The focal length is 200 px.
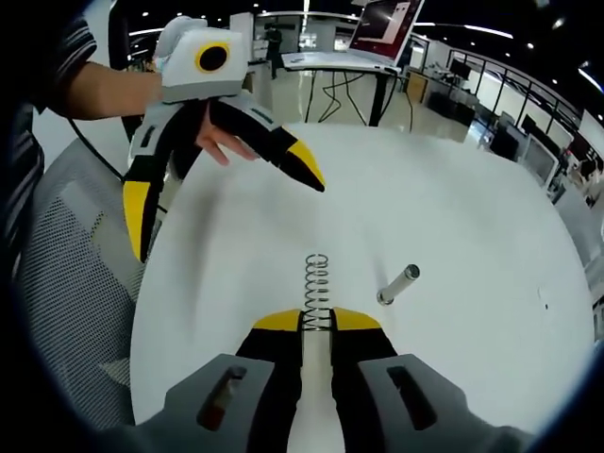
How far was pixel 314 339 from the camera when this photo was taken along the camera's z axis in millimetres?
145

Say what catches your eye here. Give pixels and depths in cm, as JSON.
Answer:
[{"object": "pin", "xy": [398, 284], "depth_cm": 13.7}, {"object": "spring", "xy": [318, 277], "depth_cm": 18.3}]

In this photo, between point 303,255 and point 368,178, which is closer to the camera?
point 303,255

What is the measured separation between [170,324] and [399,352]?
0.212 metres

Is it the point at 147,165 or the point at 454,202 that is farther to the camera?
the point at 454,202

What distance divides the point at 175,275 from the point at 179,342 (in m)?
0.073

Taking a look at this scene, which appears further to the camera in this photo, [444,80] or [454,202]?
[444,80]

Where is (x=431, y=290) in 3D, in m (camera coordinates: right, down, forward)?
(0.128, 0.070, 0.173)

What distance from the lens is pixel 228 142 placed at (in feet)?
0.637

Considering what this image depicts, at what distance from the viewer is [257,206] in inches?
9.41

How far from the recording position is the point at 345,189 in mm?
265

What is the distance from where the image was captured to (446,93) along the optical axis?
2.964m

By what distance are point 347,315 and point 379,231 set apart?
0.472 ft

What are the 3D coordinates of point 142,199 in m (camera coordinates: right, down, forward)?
(-0.103, -0.015, 0.090)

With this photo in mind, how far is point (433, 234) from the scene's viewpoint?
0.221 meters

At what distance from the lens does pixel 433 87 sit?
10.046ft

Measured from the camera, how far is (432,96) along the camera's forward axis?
3.224 m

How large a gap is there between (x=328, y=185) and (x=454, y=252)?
192 millimetres
